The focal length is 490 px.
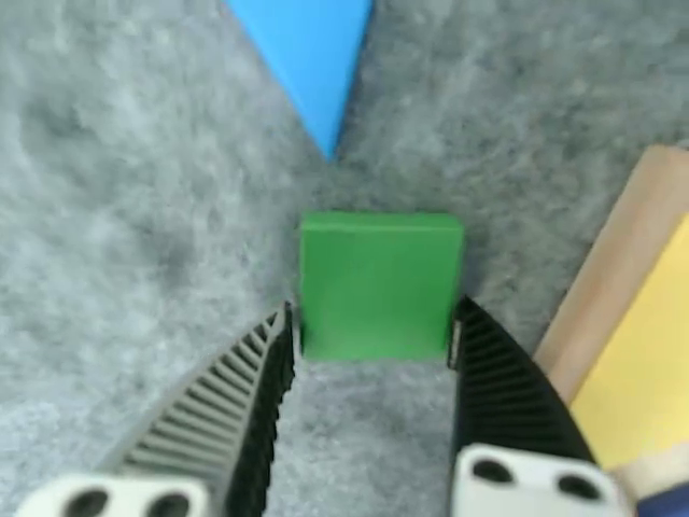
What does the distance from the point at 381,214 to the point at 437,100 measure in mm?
28

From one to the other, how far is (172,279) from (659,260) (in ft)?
0.370

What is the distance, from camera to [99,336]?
0.135 metres

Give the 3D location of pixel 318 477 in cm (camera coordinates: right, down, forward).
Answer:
(-0.6, 7.2, 16.0)

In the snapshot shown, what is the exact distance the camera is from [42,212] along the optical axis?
116 mm

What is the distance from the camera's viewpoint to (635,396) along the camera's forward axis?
0.123 meters

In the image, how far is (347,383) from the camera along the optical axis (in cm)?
13.9

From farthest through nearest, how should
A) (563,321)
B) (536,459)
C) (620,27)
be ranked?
(563,321)
(620,27)
(536,459)

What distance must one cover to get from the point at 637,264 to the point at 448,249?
0.136 feet

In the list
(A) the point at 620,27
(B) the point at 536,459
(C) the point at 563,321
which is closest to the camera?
(B) the point at 536,459

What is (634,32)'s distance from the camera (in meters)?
0.097

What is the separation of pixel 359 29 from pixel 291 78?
0.054 feet

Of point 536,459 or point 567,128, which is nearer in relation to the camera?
point 536,459

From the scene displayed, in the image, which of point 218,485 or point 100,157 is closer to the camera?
point 218,485

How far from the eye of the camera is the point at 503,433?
0.079 meters

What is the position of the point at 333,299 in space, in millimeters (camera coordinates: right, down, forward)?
(-1, 11, 121)

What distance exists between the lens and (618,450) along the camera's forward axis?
0.434 ft

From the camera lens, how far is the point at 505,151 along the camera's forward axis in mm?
112

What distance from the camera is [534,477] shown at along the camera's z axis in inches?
2.64

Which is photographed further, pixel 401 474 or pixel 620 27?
pixel 401 474

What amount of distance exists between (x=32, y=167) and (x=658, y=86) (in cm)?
13.8

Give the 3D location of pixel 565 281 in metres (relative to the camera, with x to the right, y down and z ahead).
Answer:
(0.060, 0.007, 0.130)

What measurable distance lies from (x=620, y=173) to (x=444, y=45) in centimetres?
5.2
